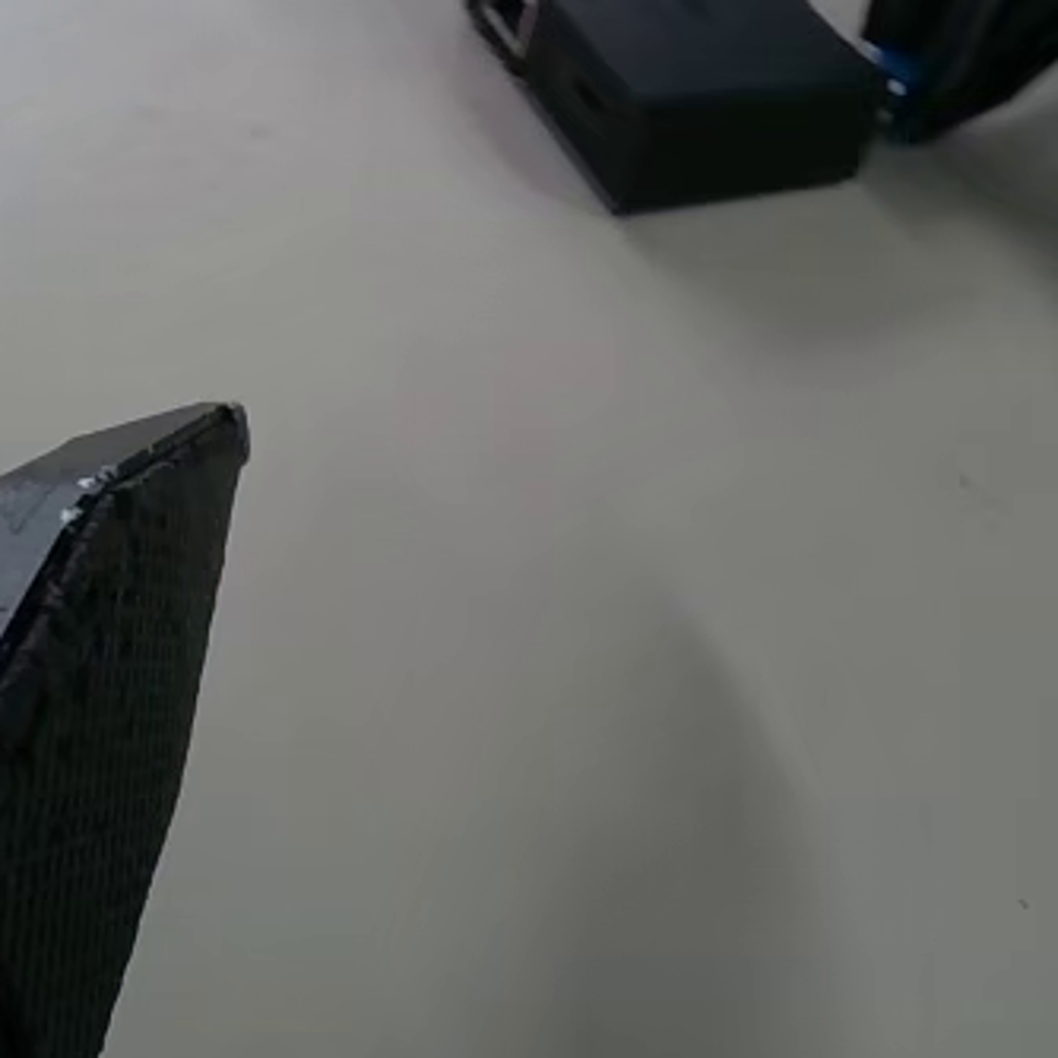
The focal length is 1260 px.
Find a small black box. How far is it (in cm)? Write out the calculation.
Position in the image: (676, 64)
Edge pixels: (505, 61), (866, 61)
Size in the image = 866 - 505 = 361 px
True size: about 5.7 cm
Depth = focal length * true size / size in the image = 1260 * 5.7 / 361 = 19.9 cm
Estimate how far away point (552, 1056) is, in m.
0.102
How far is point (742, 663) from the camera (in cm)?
13.6
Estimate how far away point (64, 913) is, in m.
0.068
